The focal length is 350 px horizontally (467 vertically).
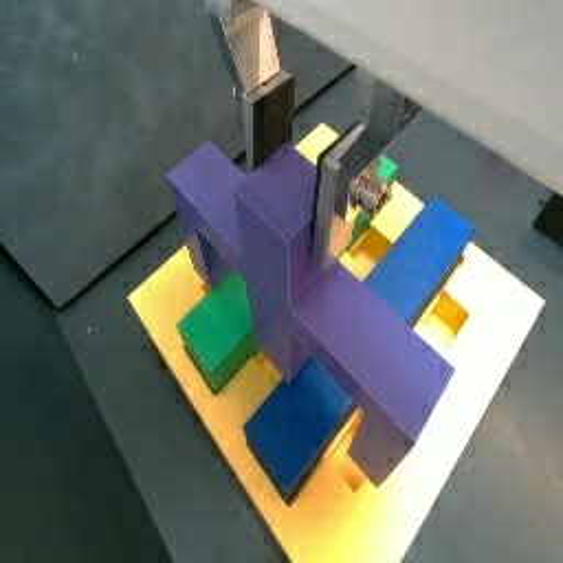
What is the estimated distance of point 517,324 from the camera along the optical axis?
250 mm

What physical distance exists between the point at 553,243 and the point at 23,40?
1.705 ft

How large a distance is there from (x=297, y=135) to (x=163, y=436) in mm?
302

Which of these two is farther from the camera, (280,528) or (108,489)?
(108,489)

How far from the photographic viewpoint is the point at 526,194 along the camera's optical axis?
374 millimetres

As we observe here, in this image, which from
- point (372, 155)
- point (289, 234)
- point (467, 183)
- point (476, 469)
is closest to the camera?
point (372, 155)

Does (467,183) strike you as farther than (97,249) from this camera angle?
Yes

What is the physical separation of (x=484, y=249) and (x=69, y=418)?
38.8 centimetres

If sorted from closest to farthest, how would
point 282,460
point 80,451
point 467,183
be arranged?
point 282,460
point 80,451
point 467,183

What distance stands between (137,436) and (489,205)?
15.29 inches

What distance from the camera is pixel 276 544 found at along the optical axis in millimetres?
242

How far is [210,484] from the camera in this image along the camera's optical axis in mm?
260

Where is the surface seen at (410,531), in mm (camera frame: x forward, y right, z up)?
(198, 78, -107)

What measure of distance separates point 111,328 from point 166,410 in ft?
0.284

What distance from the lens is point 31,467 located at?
0.192 metres

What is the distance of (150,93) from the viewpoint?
351 millimetres

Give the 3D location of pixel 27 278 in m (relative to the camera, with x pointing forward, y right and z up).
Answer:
(0.326, -0.237, 0.004)

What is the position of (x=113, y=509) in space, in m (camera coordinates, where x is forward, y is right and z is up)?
(0.228, -0.108, -0.113)

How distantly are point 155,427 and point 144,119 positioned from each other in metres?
0.228

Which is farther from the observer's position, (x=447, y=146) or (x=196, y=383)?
(x=447, y=146)

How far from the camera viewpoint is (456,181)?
15.18 inches

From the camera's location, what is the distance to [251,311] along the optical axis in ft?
0.655

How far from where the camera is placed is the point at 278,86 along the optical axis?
137 millimetres
